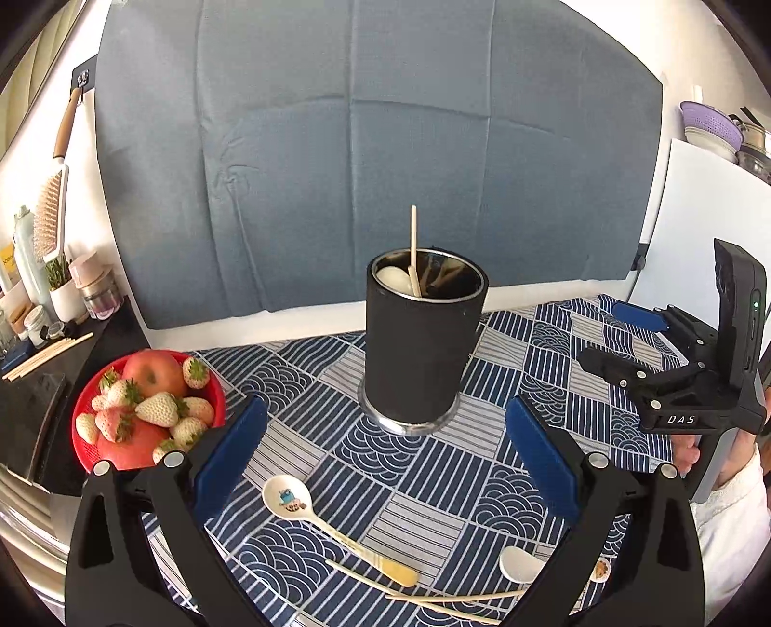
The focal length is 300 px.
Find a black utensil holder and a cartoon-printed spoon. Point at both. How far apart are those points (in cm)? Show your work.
Black utensil holder: at (423, 345), depth ≈ 23.5 cm
Cartoon-printed spoon: at (294, 499), depth ≈ 22.3 cm
Difference in the image plane ≈ 18.3 cm
Depth difference = 23.5 − 22.3 = 1.2 cm
Distance = √(difference in the image plane² + depth difference²) = √(18.3² + 1.2²) = 18.3 cm
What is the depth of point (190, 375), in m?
0.239
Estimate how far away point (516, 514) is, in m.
0.214
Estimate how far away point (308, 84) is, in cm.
27.8
